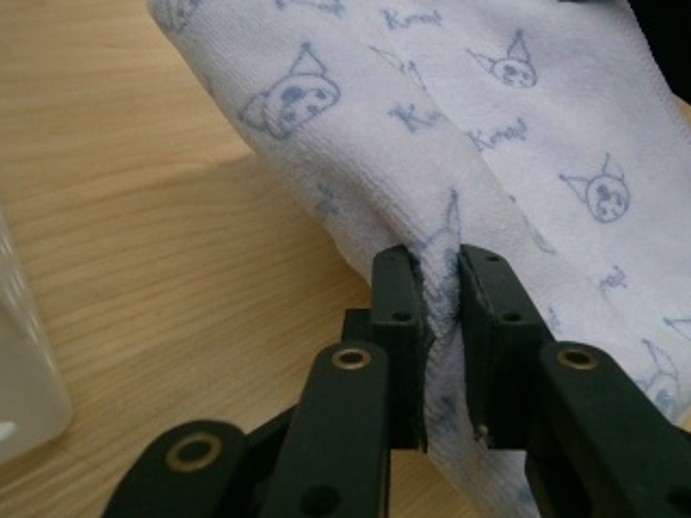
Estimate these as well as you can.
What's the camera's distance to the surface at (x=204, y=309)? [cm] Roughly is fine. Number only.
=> 17
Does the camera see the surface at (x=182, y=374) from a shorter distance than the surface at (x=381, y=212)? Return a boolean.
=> false
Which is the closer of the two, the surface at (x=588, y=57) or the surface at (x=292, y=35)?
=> surface at (x=292, y=35)
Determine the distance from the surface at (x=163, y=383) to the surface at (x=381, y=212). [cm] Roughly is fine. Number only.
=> 10
